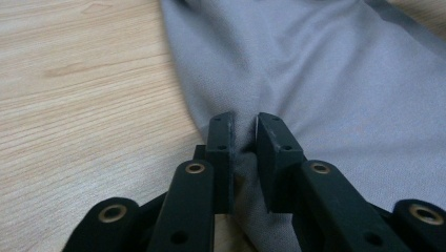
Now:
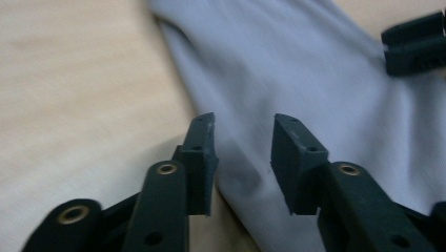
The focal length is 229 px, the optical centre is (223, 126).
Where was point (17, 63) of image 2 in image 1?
[43, 91]
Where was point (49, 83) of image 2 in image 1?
[74, 116]
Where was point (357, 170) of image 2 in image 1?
on the gripper
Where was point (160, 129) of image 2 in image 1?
hidden
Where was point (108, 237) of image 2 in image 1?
on the gripper
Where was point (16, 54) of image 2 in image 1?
[43, 80]
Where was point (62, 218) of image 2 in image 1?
on the gripper
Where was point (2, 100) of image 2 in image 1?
[24, 136]
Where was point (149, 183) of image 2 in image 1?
on the gripper
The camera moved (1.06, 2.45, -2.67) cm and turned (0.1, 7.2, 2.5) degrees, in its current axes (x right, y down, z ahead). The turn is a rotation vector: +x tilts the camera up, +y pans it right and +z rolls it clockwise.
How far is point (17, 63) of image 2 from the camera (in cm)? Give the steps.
Same point in image 1: (43, 91)
Lens distortion: small
With the camera's turn undone = (43, 91) rotated by (-0.1, -7.2, -2.5) degrees = (-10, 97)
Shift in y = 97 - 63 = 34 px
Pixels from centre = 97 - 126 = -29 px
Depth = (focal length * move down - pixels from centre * move ahead) / shift = (229 * 2.45 - (-29) * (-2.67)) / 34 = (561.05 - 77.43) / 34 = 483.62 / 34 = 14.2 cm
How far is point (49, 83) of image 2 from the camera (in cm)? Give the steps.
Same point in image 1: (74, 116)
Lens distortion: small
With the camera's turn undone = (74, 116) rotated by (-0.1, -7.2, -2.5) degrees = (29, 123)
Shift in y = 123 - 83 = 40 px
Pixels from centre = 123 - 126 = -3 px
Depth = (focal length * move down - pixels from centre * move ahead) / shift = (229 * 2.45 - (-3) * (-2.67)) / 40 = (561.05 - 8.01) / 40 = 553.04 / 40 = 13.8 cm
